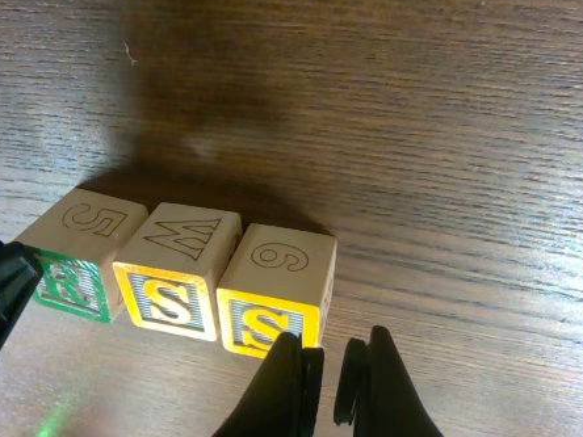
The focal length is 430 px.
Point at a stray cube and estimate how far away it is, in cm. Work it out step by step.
Position in the image: (76, 238)
Opposite edges: (59, 308), (91, 192)
Apparent size = sqrt((91 - 59)^2 + (308 - 192)^2) = 120 px
True size ≈ 4.0 cm
Depth = focal length * true size / apparent size = 430 * 4.0 / 120 = 14.3 cm
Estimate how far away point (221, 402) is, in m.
0.22
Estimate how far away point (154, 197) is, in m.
0.15
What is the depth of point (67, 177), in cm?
15.1
